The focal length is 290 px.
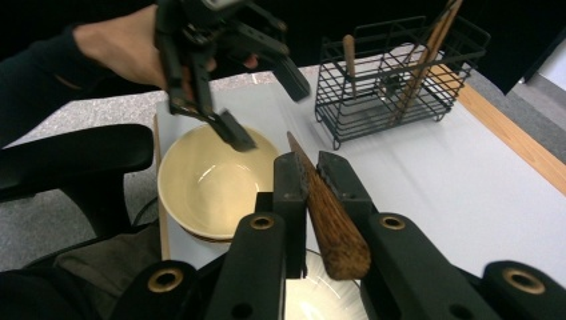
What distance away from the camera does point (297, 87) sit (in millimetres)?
282

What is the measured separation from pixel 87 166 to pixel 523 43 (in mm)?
1524

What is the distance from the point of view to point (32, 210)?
1.12 metres

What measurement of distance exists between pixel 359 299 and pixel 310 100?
1.085 feet

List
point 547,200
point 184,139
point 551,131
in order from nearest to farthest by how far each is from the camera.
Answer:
point 184,139 → point 547,200 → point 551,131

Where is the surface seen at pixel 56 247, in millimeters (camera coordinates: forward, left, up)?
(1027, 804, -313)

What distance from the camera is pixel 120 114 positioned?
1.44 m

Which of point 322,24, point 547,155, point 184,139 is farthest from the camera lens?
point 322,24

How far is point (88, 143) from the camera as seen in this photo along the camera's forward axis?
431 mm

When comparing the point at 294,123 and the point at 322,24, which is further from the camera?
the point at 322,24

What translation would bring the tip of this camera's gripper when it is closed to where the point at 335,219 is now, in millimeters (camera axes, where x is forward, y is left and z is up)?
(-39, -5, -7)

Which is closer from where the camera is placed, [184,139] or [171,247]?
[184,139]

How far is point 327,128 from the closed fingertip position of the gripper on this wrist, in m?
0.35

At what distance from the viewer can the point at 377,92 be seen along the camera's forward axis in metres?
0.46

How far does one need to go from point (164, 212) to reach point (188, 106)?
0.19 m

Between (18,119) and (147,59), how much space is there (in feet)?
0.60

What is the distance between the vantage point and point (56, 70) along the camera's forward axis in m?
0.27

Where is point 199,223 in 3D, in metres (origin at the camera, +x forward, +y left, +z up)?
(0.301, 0.085, -0.066)

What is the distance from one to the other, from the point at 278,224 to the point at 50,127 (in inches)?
67.08

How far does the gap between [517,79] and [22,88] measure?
1.59 m

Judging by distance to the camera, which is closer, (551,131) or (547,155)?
(547,155)

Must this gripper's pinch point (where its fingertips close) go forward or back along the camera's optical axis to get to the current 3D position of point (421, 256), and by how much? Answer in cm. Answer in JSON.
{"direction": "back", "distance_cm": 5.3}

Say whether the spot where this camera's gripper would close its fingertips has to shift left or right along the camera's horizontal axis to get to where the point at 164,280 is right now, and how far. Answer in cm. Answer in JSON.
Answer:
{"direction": "left", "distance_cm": 3.3}

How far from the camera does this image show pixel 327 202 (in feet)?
0.26

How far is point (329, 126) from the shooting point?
430 millimetres

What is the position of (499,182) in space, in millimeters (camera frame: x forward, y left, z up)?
(397, -302, -31)

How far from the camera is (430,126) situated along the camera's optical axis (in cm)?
46.5
